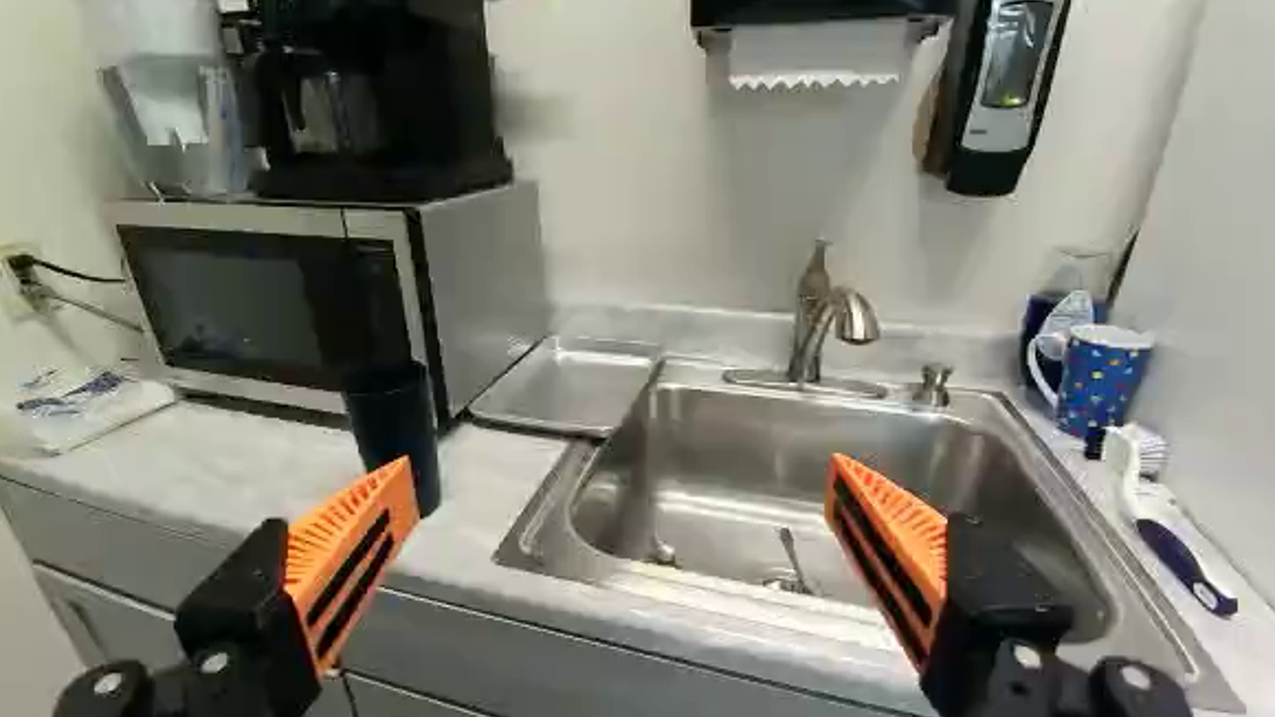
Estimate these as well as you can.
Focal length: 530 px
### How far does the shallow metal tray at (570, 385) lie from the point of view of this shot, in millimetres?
~892 mm.

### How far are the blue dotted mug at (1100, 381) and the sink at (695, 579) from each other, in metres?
~0.614 m.

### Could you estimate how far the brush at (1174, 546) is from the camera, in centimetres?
~49.9 cm.

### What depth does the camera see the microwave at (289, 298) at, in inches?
~27.2 in.

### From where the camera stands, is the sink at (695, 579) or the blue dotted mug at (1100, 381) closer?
The sink.

